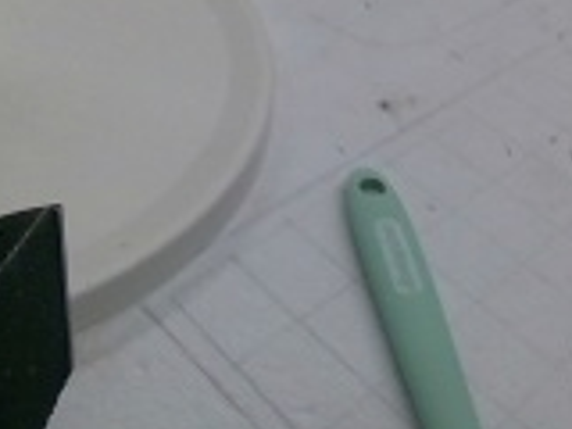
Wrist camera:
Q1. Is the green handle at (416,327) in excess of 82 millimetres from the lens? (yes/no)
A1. yes

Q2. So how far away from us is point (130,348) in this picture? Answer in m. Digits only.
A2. 0.17

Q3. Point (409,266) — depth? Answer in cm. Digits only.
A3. 19

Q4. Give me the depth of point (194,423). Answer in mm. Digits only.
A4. 162

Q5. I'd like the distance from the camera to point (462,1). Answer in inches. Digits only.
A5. 12

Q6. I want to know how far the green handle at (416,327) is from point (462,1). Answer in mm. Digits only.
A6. 167

